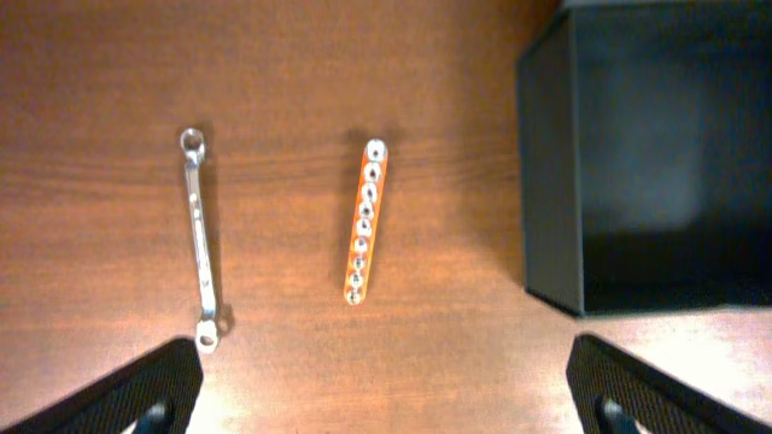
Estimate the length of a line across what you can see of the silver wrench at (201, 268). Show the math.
Physical size ≈ 17.2 cm
Edges: (191, 128), (208, 352)
Size in pixels = √((208 − 191)² + (352 − 128)²) = 225 px
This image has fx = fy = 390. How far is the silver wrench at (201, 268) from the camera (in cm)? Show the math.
Depth = focal length × physical size / size in pixels = 390 × 17.2 / 225 = 29.8 cm
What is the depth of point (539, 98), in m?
0.264
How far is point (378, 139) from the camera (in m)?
0.300
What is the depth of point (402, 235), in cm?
30.2
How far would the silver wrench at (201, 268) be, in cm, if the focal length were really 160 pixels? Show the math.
Depth = focal length × physical size / size in pixels = 160 × 17.2 / 225 = 12.2 cm
